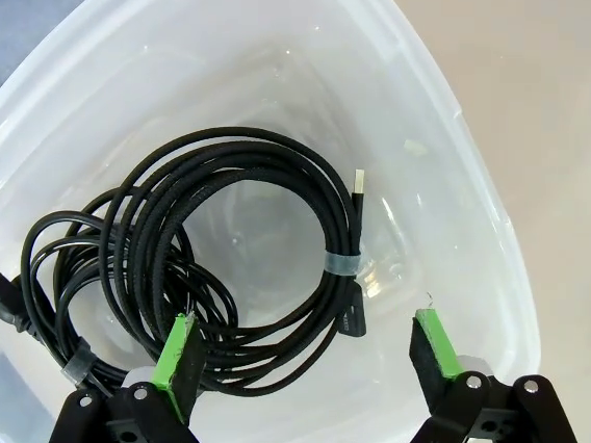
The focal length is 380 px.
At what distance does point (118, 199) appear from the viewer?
0.155m

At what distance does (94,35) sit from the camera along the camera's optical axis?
10.0 cm

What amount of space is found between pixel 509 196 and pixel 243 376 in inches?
7.66

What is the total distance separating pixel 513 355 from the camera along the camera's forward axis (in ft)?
0.398

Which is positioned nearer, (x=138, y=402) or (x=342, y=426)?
(x=138, y=402)

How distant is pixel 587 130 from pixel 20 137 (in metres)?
0.324

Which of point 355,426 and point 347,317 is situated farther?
point 355,426

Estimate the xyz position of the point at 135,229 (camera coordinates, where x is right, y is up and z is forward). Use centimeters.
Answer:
(-7.2, -0.3, 16.0)

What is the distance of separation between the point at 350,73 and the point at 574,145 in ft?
0.525

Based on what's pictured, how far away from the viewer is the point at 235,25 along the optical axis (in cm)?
16.3

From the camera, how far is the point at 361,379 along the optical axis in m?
0.257

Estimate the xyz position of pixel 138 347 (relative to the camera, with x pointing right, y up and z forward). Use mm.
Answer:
(-114, -91, 247)

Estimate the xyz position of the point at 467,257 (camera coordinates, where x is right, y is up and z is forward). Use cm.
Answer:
(11.1, -2.3, 22.6)

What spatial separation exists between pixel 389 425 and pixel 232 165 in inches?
9.58

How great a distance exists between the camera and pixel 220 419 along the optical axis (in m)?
0.278

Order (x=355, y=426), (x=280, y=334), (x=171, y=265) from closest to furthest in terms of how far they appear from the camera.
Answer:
1. (x=171, y=265)
2. (x=280, y=334)
3. (x=355, y=426)

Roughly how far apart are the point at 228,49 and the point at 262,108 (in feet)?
0.127

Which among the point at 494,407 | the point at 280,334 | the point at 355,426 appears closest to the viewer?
the point at 494,407

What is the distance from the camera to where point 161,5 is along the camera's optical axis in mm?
104

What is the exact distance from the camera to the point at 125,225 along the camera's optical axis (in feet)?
0.516

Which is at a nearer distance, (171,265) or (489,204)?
(489,204)

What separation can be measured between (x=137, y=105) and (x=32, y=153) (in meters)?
0.061

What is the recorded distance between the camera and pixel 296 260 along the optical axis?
227 mm
